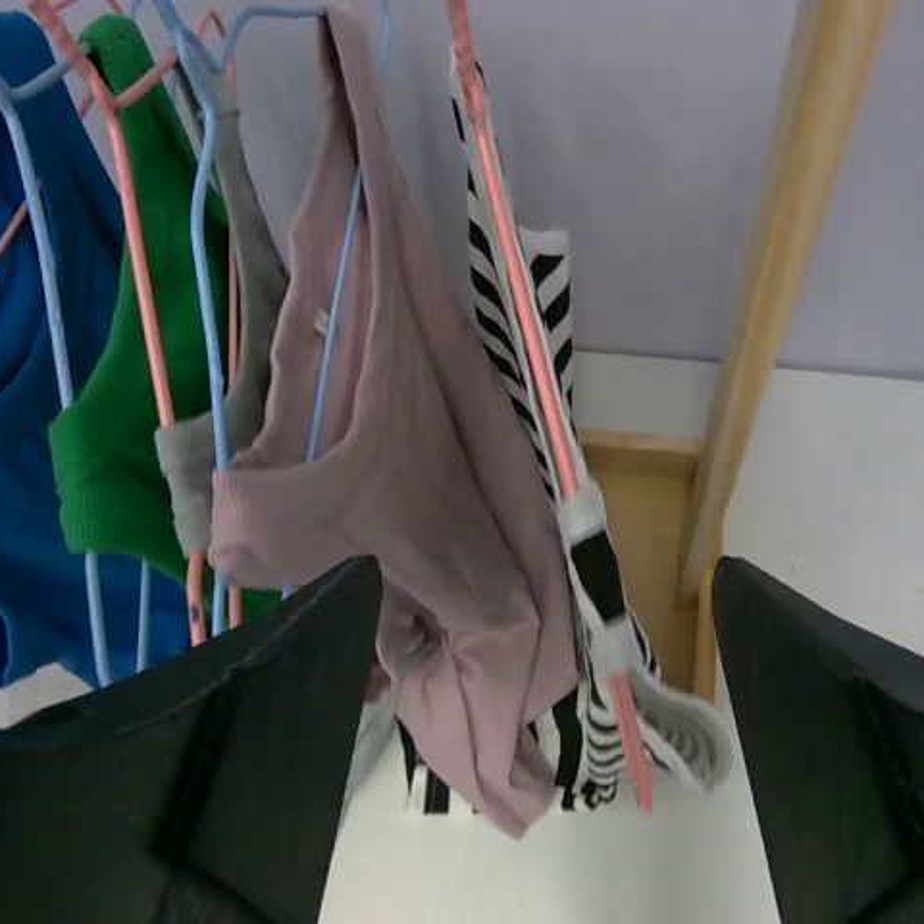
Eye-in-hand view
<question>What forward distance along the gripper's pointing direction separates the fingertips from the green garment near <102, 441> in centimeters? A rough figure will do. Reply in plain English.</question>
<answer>10 centimetres in the pointing direction.</answer>
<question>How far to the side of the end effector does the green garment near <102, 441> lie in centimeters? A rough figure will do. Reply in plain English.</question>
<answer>16 centimetres left, approximately.</answer>
